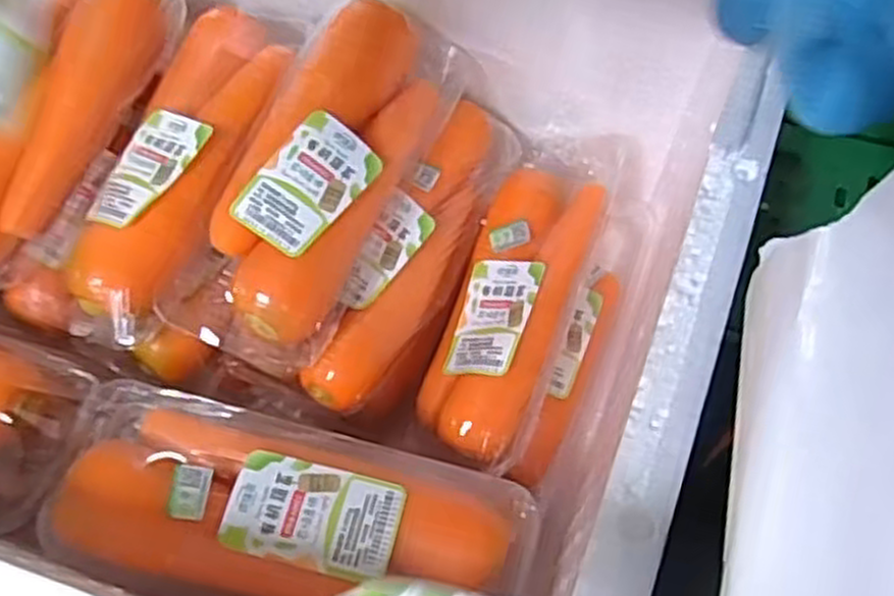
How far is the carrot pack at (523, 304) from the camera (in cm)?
51.1
